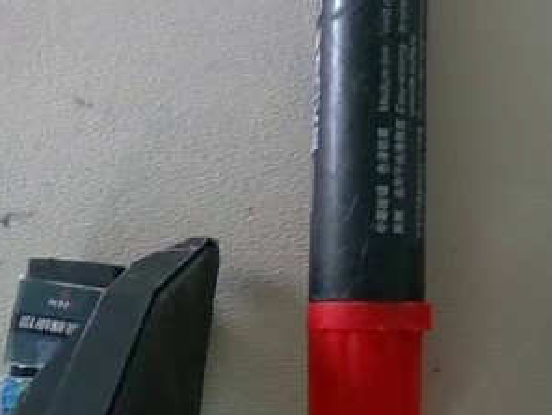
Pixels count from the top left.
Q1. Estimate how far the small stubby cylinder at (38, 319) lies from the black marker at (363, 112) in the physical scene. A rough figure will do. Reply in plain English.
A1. Between the black marker at (363, 112) and the small stubby cylinder at (38, 319), the distance is 55 mm.

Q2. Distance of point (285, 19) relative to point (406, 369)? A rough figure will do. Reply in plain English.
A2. The actual distance between point (406, 369) and point (285, 19) is close to 61 mm.

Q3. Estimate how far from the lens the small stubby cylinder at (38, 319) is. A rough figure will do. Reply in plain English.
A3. From the lens, the small stubby cylinder at (38, 319) is about 110 mm away.

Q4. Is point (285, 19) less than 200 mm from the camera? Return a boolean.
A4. True

